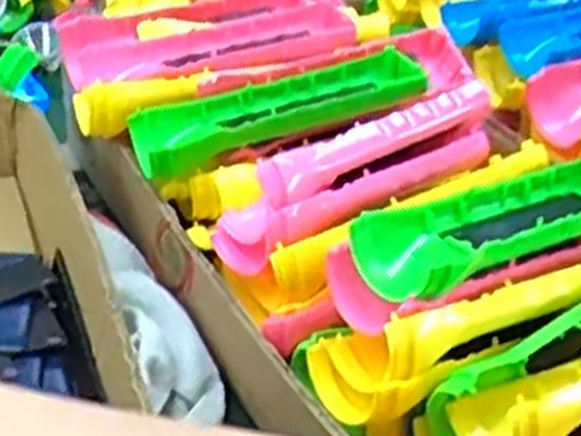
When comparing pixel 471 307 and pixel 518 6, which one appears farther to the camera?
pixel 518 6

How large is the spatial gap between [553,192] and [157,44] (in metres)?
0.24

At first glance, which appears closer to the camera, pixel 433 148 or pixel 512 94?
pixel 433 148

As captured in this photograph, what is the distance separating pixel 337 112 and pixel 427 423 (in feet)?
0.59

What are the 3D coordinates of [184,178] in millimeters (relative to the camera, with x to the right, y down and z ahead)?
(-54, -20, 517)

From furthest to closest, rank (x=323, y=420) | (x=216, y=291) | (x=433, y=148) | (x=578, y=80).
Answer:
(x=578, y=80), (x=433, y=148), (x=216, y=291), (x=323, y=420)

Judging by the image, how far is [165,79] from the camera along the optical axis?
551 mm

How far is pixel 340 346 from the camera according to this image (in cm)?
43.6

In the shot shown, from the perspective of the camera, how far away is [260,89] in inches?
21.95

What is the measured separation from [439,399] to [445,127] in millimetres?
161

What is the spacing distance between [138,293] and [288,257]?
99 millimetres

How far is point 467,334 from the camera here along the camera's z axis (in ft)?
1.38

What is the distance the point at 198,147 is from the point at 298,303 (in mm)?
106

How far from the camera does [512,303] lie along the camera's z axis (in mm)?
431

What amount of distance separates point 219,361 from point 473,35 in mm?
281

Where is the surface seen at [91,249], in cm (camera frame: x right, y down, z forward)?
(-10.0, 1.6, 50.2)

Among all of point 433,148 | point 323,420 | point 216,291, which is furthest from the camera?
point 433,148

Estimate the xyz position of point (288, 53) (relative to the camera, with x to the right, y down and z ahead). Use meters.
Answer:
(-0.001, -0.096, 0.592)

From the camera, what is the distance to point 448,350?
0.42m

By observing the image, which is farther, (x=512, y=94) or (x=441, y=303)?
(x=512, y=94)

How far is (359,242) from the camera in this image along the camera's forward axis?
0.42 m

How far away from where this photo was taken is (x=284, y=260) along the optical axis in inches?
17.79

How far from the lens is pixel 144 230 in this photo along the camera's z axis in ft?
1.84
